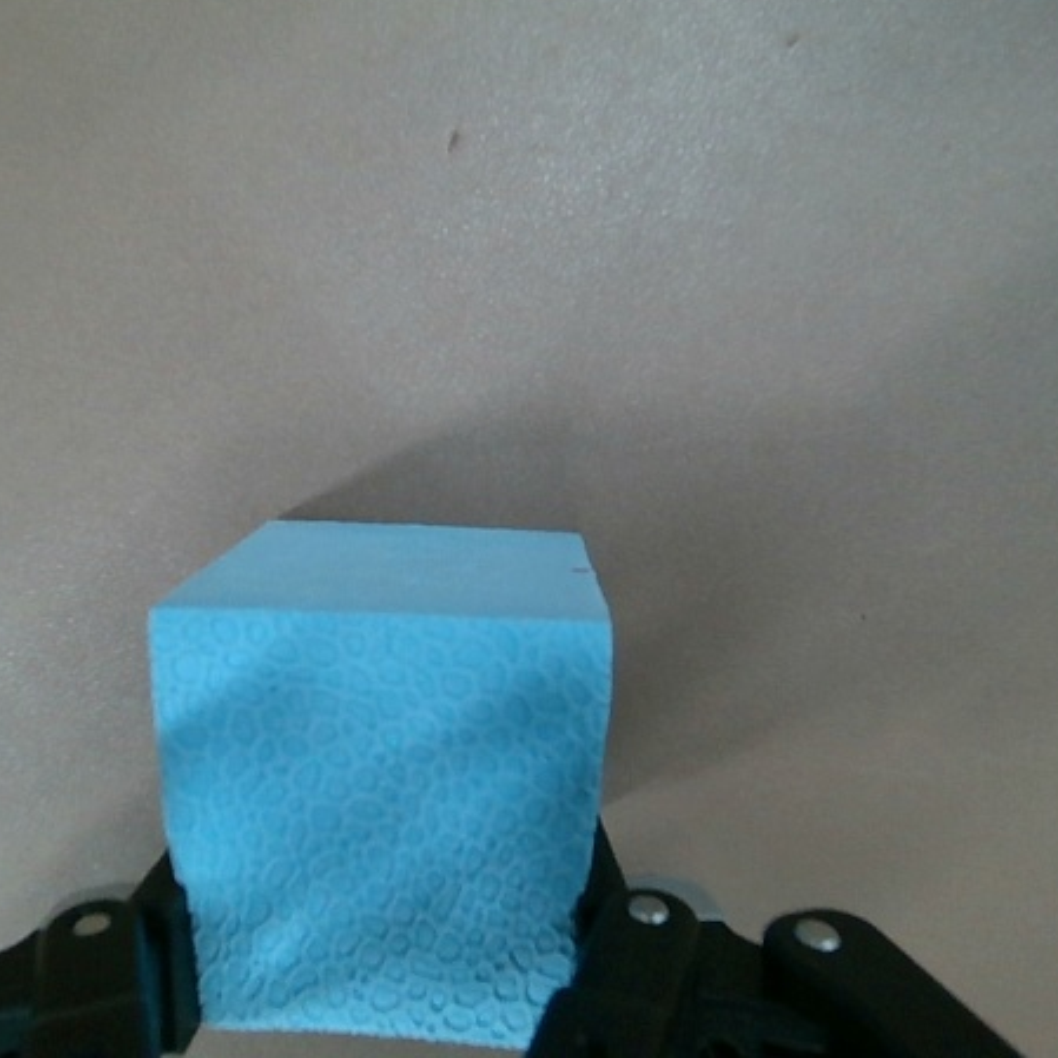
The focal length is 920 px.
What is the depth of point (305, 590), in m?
0.127
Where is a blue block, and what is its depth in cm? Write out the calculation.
Position in the image: (382, 693)
Edges: (163, 773), (597, 792)
Size in pixels = sqrt((597 - 163)**2 + (792 - 773)**2) = 434 px
Actual size ~ 5.7 cm
Depth = focal length * actual size / size in pixels = 920 * 5.7 / 434 = 12.1 cm
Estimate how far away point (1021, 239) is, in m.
0.157
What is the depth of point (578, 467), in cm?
16.9
